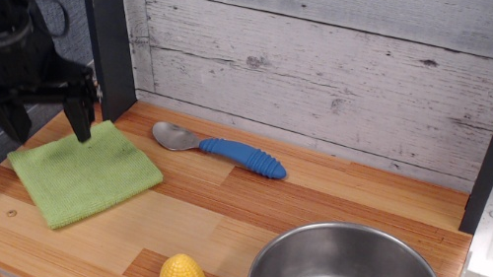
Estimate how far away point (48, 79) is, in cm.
44.9
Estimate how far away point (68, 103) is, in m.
0.458
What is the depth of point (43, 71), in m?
0.453
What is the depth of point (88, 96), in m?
0.464
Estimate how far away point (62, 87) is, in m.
0.469
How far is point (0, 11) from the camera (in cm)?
39.7
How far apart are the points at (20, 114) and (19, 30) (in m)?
0.103
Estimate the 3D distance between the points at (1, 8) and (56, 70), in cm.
6.7
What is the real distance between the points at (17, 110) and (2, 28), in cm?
9.8
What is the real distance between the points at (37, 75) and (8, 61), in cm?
2.2
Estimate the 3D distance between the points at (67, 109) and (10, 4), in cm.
9.1
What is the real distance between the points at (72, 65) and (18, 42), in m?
0.051
